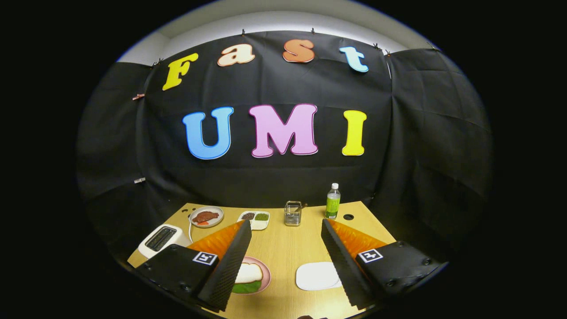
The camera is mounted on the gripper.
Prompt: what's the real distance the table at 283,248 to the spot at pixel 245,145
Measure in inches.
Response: Going straight from the table at 283,248 to the spot at pixel 245,145 covers 24.0 in.

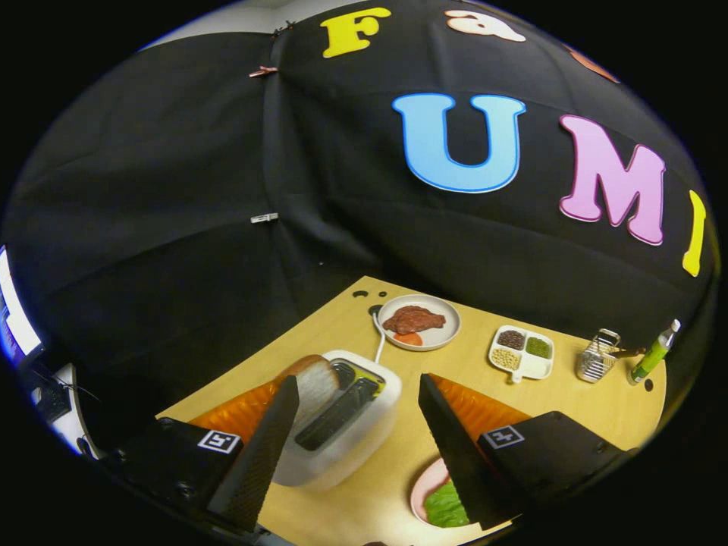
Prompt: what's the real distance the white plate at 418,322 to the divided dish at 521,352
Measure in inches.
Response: Going straight from the white plate at 418,322 to the divided dish at 521,352 covers 10.2 in.

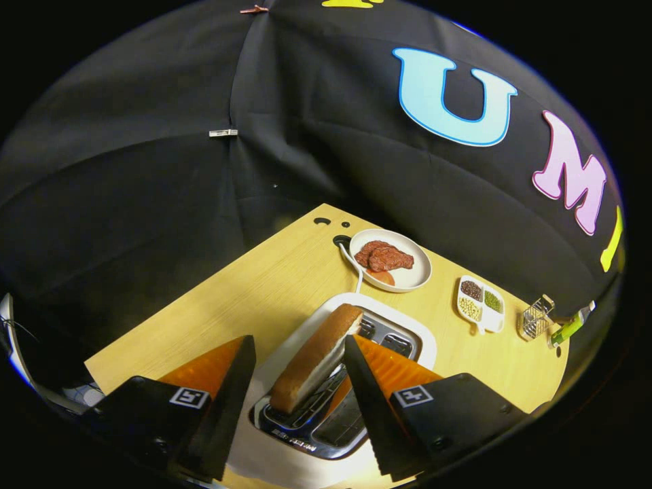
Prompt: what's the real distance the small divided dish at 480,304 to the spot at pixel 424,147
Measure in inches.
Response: Going straight from the small divided dish at 480,304 to the spot at pixel 424,147 covers 18.1 in.

